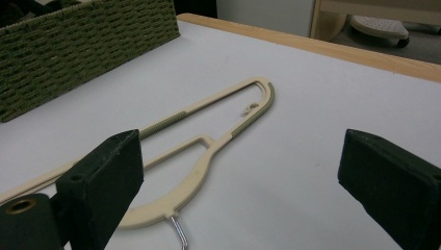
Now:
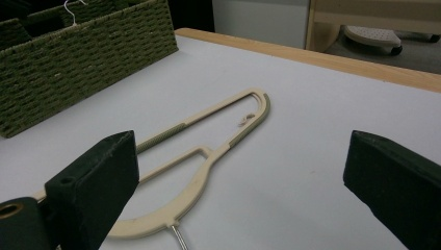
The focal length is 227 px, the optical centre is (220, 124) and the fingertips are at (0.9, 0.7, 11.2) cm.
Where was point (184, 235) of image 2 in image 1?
[183, 226]
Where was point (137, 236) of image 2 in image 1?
[136, 227]
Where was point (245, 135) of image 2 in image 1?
[249, 125]
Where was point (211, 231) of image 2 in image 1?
[211, 223]
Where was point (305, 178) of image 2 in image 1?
[307, 171]
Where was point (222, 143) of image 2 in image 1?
[224, 132]
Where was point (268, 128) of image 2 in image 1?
[272, 118]
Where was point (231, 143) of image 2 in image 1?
[233, 133]
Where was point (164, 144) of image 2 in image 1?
[165, 132]
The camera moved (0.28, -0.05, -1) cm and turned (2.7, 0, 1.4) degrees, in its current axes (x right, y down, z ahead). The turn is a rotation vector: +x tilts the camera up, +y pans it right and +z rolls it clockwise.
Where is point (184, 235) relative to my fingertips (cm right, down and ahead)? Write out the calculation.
Same point in image 1: (183, 226)
Lens distortion: small
Without the rotation = (183, 226) rotated by (-2.7, 0, -1.4) degrees = (185, 240)
Shift in y = 240 − 235 = 5 px, too small to triangulate
Depth ≈ 21.0 cm
Right of the camera = (x − centre x) × depth / focal length = (184 − 220) × 21.0 / 227 = -3.3 cm
Down from the camera = (y − centre y) × depth / focal length = (235 − 124) × 21.0 / 227 = 10.3 cm
Offset = (right, down, depth) − fingertips = (-3.3, 10.3, 21.0) − (0.9, 0.7, 11.2) = (-4.2, 9.6, 9.8) cm
Between the fingers? no
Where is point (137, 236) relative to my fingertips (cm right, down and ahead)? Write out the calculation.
Same point in image 1: (136, 227)
Lens distortion: small
Without the rotation = (136, 227) rotated by (-2.7, 0, -1.4) degrees = (137, 242)
Shift in y = 242 − 236 = 6 px, too small to triangulate
Depth ≈ 21.2 cm
Right of the camera = (x − centre x) × depth / focal length = (137 − 220) × 21.2 / 227 = -7.8 cm
Down from the camera = (y − centre y) × depth / focal length = (236 − 124) × 21.2 / 227 = 10.5 cm
Offset = (right, down, depth) − fingertips = (-7.8, 10.5, 21.2) − (0.9, 0.7, 11.2) = (-8.7, 9.8, 10.0) cm
Between the fingers? no
